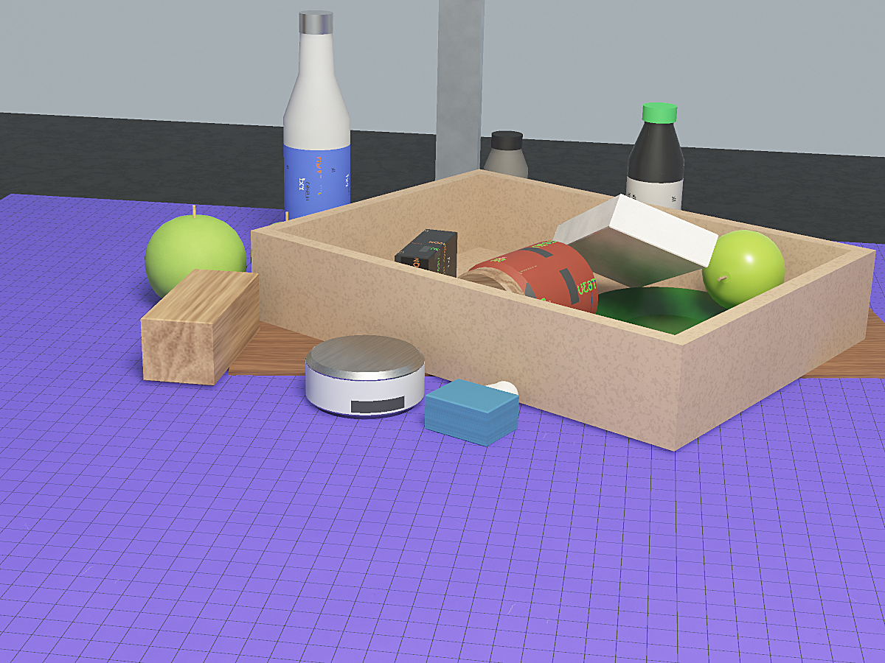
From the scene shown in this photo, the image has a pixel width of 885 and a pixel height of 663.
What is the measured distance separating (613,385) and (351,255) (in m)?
0.247

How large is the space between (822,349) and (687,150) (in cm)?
457.7

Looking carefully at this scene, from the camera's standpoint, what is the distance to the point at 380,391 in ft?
3.357

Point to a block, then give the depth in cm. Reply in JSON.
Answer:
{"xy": [471, 412], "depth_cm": 99.0}

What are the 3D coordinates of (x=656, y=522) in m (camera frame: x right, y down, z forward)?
(0.129, 0.115, 0.892)

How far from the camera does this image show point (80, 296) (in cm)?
127.4

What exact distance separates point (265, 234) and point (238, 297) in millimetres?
82

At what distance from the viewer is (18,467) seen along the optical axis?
37.28 inches

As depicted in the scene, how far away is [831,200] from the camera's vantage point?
4.938m

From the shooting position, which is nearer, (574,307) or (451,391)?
(451,391)

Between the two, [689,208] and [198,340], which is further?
[689,208]

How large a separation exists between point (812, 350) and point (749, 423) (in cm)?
11.9

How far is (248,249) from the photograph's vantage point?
1420 mm

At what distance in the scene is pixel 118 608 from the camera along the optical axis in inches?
30.87

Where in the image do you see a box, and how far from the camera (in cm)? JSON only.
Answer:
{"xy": [636, 242], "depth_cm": 111.7}

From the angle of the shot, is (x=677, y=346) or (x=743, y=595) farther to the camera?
(x=677, y=346)

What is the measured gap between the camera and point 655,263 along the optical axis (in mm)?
1157

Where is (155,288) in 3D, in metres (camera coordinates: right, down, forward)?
(-0.237, -0.036, 1.225)

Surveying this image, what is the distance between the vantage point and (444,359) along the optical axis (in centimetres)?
109.7
